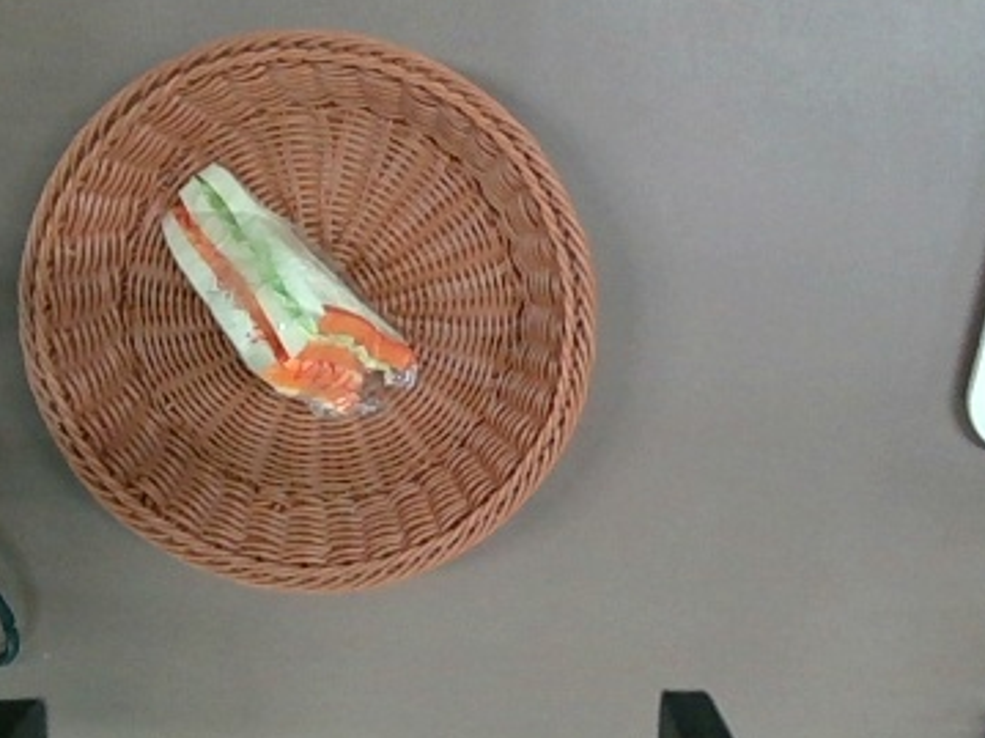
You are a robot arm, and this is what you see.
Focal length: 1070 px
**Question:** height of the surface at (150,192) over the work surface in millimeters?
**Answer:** 28mm

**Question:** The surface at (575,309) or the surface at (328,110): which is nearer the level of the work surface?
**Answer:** The surface at (328,110)

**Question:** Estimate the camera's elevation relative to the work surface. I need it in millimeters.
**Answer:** 595mm

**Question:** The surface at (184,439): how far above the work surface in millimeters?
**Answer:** 27mm

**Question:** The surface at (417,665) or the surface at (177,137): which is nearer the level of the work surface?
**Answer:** The surface at (417,665)

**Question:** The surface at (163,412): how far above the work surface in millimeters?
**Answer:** 26mm

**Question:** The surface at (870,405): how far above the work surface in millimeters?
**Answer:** 0mm

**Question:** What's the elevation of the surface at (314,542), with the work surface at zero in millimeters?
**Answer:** 47mm

